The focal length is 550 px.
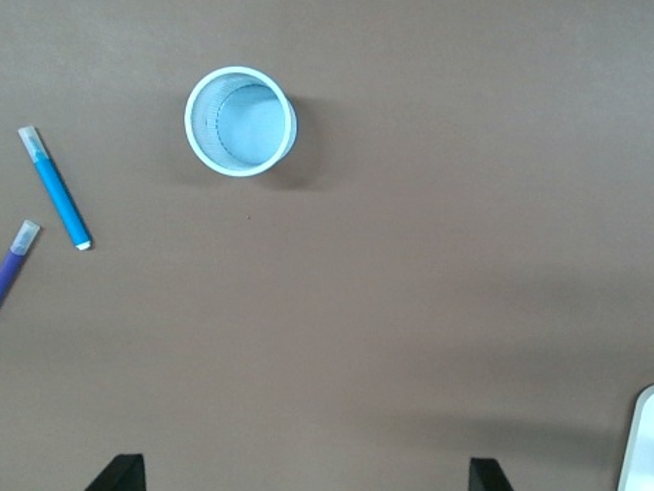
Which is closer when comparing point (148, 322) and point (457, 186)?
point (457, 186)

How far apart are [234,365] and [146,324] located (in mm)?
107

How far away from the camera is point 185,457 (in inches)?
25.19

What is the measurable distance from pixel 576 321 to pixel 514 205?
0.151 meters

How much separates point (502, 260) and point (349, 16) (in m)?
0.293

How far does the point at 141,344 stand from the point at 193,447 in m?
0.138

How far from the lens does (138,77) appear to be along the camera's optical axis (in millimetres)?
562

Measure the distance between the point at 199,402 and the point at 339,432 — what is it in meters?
0.165

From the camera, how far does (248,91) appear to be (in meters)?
0.554

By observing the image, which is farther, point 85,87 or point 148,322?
point 148,322

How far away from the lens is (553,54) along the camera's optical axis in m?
0.541

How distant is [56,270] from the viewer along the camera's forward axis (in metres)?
0.603

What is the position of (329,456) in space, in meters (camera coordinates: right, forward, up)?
(0.003, 0.633, -0.247)

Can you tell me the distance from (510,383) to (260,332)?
0.287m

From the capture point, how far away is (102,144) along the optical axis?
0.576 m

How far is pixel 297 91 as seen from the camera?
55.8 cm

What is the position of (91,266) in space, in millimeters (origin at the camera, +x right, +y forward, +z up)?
(-253, 600, -23)

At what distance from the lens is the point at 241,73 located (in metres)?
0.466

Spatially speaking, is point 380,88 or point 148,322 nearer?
point 380,88

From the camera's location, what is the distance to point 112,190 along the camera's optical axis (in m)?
0.584

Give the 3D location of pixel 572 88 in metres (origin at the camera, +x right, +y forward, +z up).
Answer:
(0.246, 0.546, 0.157)
